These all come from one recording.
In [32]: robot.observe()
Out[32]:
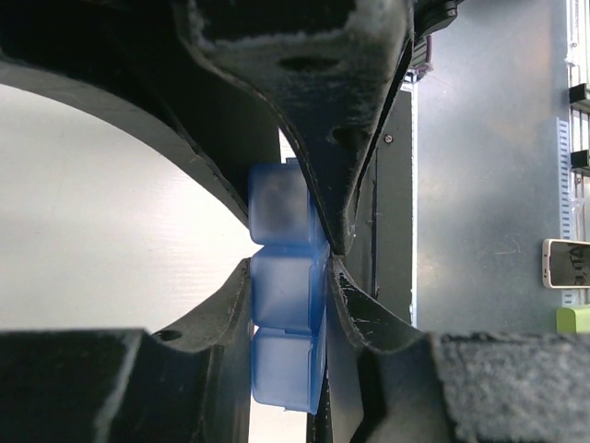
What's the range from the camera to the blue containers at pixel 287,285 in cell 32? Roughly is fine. 115 mm
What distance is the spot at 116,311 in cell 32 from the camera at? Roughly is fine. 305 mm
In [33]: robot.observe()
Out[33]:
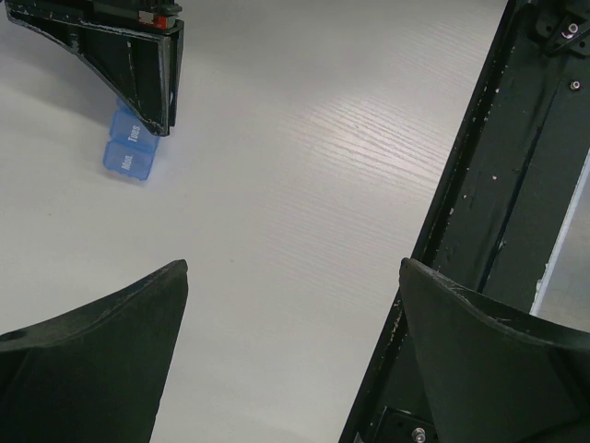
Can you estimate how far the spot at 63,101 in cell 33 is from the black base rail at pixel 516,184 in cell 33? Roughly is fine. 458 mm
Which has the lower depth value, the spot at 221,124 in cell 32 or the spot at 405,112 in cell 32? the spot at 221,124 in cell 32
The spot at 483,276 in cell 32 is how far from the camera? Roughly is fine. 519 mm
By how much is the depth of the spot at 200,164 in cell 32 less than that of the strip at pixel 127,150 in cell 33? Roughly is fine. 225 mm
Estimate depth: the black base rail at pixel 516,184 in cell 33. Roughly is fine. 376 mm
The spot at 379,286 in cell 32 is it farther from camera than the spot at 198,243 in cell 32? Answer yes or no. yes
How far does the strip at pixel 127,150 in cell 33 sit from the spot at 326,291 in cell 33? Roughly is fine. 228 mm
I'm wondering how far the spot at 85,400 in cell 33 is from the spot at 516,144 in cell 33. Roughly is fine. 424 mm
